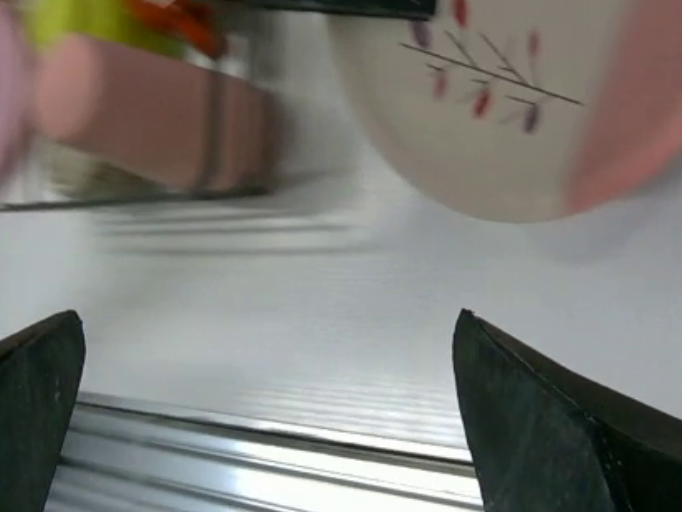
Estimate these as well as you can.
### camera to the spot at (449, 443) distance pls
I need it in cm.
Around 38.7 cm.

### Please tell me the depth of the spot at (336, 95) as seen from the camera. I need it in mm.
Maybe 436 mm.

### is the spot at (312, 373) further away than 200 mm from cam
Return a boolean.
true

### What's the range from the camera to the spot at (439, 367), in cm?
It's 39.3 cm away.

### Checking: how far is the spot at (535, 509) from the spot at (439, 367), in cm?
Estimated: 29.2 cm.

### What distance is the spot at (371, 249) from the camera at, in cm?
Around 41.7 cm.

